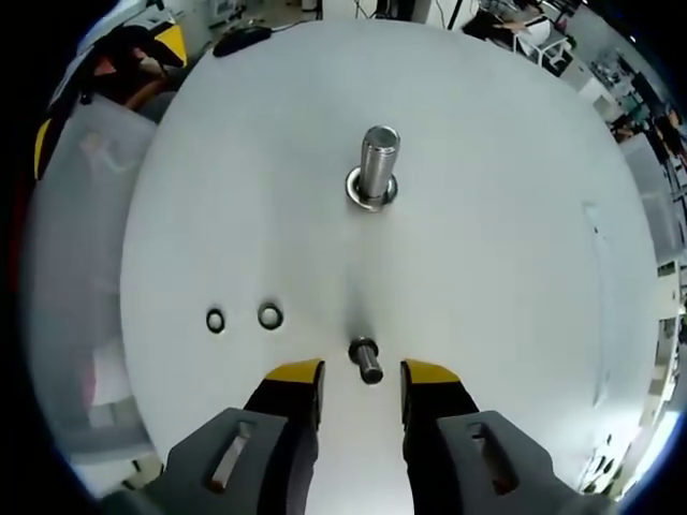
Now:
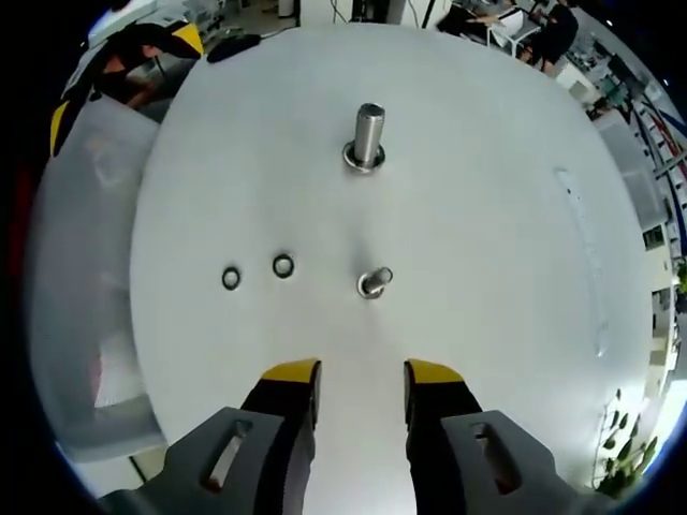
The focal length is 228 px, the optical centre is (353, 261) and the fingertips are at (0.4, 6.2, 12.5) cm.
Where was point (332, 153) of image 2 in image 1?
[335, 181]
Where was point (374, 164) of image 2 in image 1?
[383, 201]
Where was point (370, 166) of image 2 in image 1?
[379, 204]
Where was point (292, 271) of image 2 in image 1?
[280, 322]
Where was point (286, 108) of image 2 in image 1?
[289, 121]
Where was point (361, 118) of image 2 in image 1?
[368, 147]
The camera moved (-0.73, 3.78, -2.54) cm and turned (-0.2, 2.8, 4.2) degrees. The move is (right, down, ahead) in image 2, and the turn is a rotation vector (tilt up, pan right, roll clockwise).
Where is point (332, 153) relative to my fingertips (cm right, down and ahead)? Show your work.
Same point in image 1: (335, 181)
Lens distortion: too large to triangulate
Depth ≈ 19.2 cm
Right of the camera ≈ -1.9 cm
Down from the camera ≈ -9.9 cm
Offset = (right, down, depth) - fingertips = (-1.9, -9.9, 19.2) - (0.4, 6.2, 12.5) = (-2.3, -16.1, 6.7) cm
Between the fingers? no
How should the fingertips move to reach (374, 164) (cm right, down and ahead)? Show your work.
Same point in image 1: (383, 201)
Lens distortion: too large to triangulate
Depth ≈ 17.7 cm
Right of the camera ≈ 1.7 cm
Down from the camera ≈ -8.1 cm
Offset = (right, down, depth) - fingertips = (1.7, -8.1, 17.7) - (0.4, 6.2, 12.5) = (1.3, -14.3, 5.2) cm
Between the fingers? no
